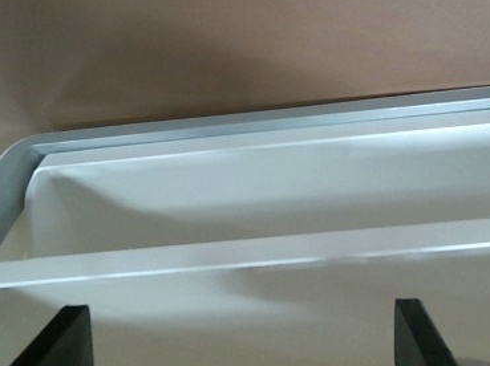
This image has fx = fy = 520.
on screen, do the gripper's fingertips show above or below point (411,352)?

The gripper's fingertips appear above point (411,352) in the shot.

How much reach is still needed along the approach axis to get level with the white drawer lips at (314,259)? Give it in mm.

Around 9 millimeters forward.

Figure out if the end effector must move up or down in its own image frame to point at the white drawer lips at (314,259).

Nudge it up.

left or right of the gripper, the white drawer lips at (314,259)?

I'd say right.

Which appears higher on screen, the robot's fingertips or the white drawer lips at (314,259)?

The white drawer lips at (314,259) is higher in the picture.

